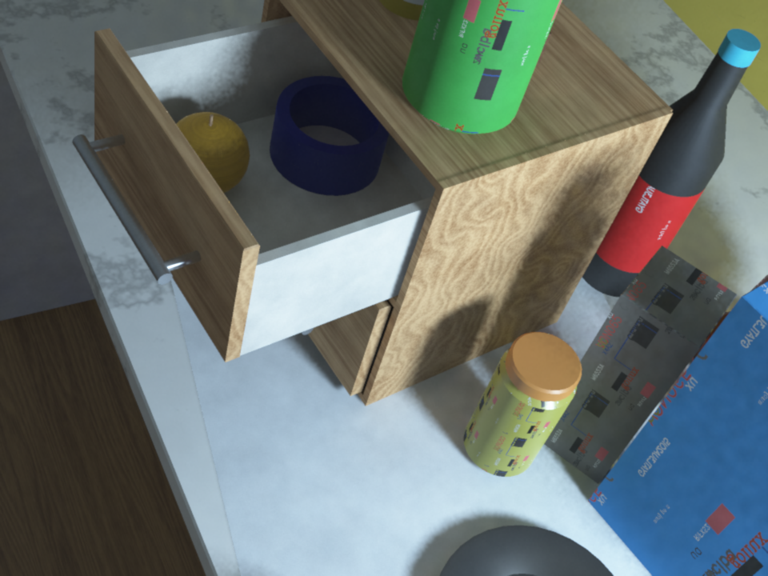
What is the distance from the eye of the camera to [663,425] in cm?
79.9

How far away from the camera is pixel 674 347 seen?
782 millimetres

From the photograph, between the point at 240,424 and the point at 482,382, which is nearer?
the point at 240,424

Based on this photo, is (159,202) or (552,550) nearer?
(159,202)

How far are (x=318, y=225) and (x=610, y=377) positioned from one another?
0.267 m

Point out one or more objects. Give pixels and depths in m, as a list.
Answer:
- box (637, 359): 0.812 m
- bottle (673, 170): 0.942 m

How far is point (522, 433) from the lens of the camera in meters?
0.847

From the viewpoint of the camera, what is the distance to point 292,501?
0.851 metres

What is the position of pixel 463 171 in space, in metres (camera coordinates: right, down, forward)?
(0.056, -0.082, 0.733)

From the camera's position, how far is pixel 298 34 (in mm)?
867

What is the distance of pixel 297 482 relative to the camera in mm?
863

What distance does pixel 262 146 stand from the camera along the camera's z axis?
89.7cm

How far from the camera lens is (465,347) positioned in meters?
0.952

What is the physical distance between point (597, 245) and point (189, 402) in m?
0.389

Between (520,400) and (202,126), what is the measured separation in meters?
0.328

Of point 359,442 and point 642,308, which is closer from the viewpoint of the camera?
point 642,308

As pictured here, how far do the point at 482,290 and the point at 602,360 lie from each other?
0.380ft

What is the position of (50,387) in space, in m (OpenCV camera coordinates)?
(-0.531, 0.159, 1.658)
